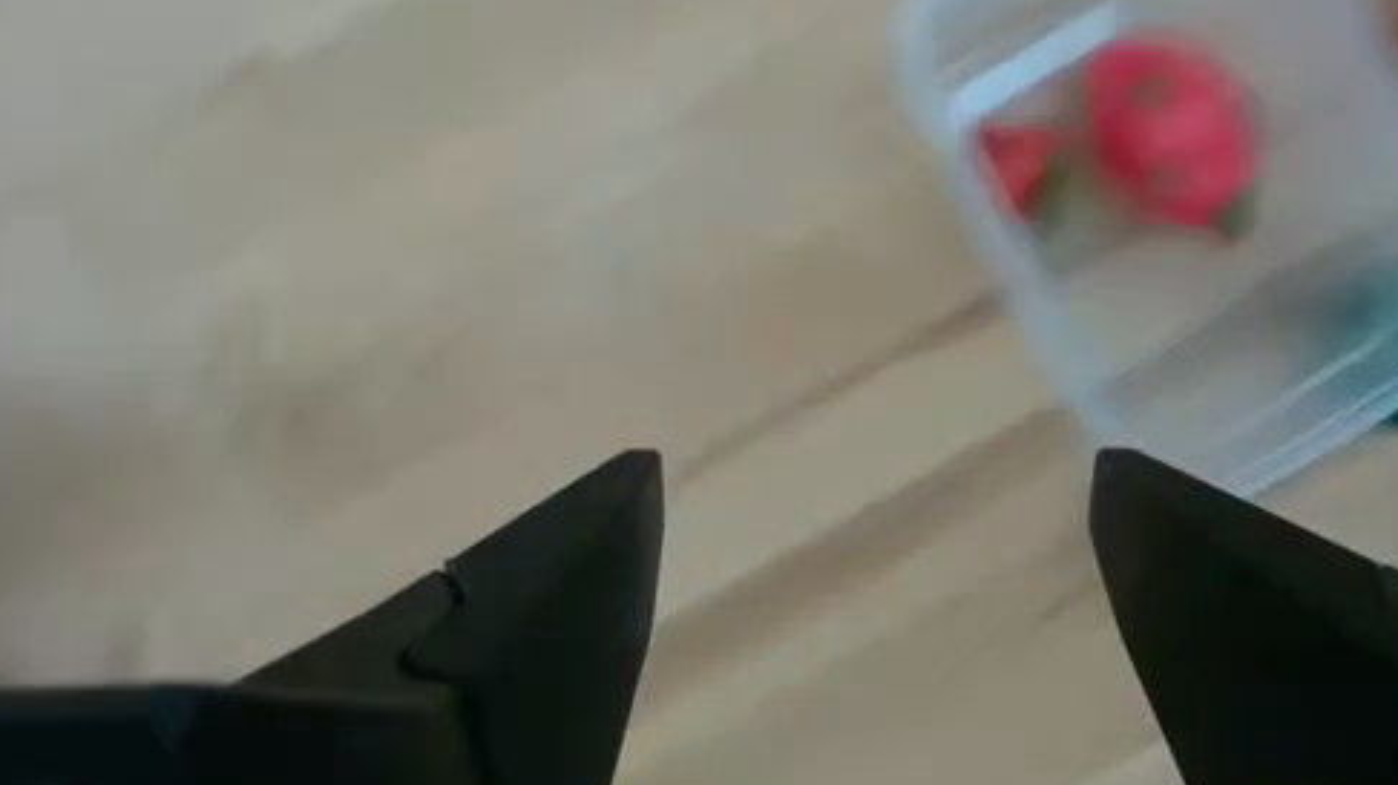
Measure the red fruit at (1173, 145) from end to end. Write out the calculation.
True size ~ 5.7 cm
Edges: (1173, 41), (1173, 222)
Size in the image = 222 - 41 = 181 px
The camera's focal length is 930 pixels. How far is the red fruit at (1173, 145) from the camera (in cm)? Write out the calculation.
Distance from the camera = focal length * true size / size in the image = 930 * 5.7 / 181 = 29.3 cm
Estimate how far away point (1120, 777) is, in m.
0.356
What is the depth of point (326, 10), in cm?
30.7
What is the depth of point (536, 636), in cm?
6.8
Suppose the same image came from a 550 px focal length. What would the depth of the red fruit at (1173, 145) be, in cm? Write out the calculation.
Distance from the camera = focal length * true size / size in the image = 550 * 5.7 / 181 = 17.3 cm
